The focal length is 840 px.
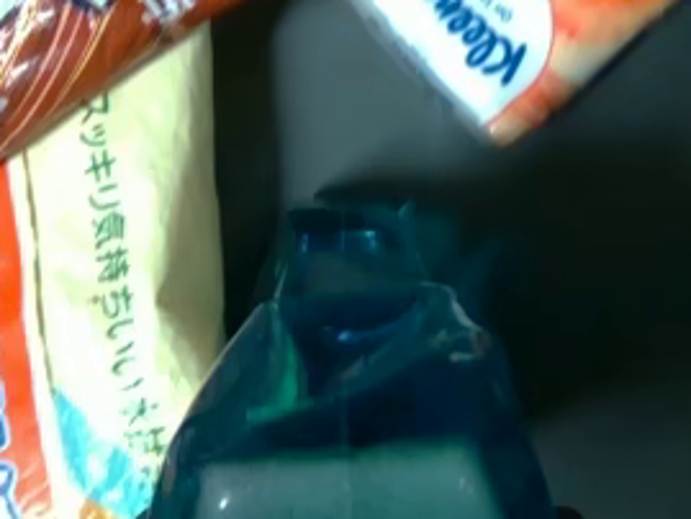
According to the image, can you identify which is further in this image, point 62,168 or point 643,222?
point 643,222

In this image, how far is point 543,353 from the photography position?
186 millimetres

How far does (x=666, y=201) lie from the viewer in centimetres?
18.2

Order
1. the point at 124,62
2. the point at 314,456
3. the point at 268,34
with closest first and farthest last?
the point at 314,456 → the point at 124,62 → the point at 268,34

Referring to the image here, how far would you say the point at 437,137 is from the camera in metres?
0.180

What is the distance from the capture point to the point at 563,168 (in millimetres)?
181

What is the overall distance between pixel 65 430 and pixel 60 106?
2.34 inches

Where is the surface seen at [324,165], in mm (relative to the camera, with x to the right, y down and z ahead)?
(-4, -20, 182)

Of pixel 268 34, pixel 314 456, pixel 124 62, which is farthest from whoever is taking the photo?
pixel 268 34

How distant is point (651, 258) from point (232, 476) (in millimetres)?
143

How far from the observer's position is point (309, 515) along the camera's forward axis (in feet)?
0.205

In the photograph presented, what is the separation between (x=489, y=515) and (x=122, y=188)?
11.0 centimetres

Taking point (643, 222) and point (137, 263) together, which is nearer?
point (137, 263)

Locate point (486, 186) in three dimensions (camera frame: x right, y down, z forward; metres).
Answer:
(0.031, -0.016, 0.182)

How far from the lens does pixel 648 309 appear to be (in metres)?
0.185

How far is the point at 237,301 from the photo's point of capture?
0.184 metres

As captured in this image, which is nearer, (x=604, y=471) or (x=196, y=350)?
(x=196, y=350)

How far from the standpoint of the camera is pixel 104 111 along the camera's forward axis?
15.4 centimetres

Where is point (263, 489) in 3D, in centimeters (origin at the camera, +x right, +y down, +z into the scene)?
(-0.6, 1.7, 6.3)

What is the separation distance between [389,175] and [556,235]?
0.127 ft

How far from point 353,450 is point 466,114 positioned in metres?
0.106

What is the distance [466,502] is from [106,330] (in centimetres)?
10.5

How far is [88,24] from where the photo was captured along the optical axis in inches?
5.59
